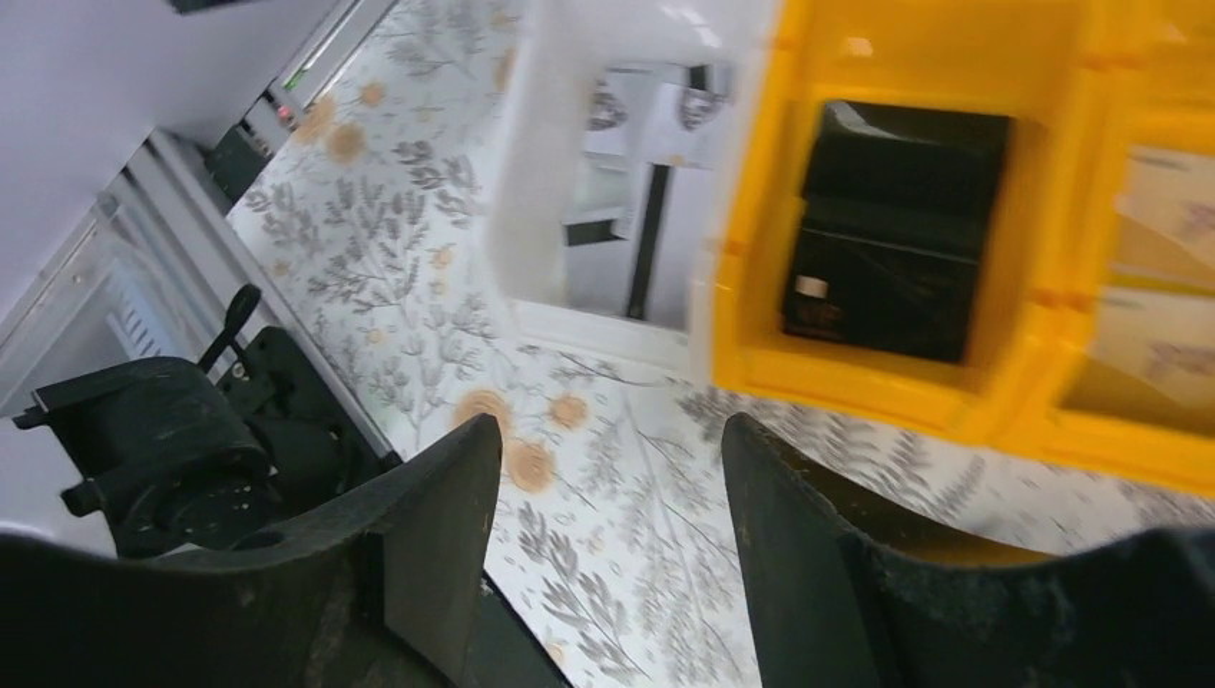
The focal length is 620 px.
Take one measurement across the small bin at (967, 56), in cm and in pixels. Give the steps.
True size ~ 12.1 cm
Opposite edges: (746, 162), (1074, 230)
Size in pixels = sqrt((1074 - 746)**2 + (230 - 162)**2) = 335 px
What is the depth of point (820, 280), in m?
0.311
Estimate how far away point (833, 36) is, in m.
0.281
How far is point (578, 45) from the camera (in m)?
0.340
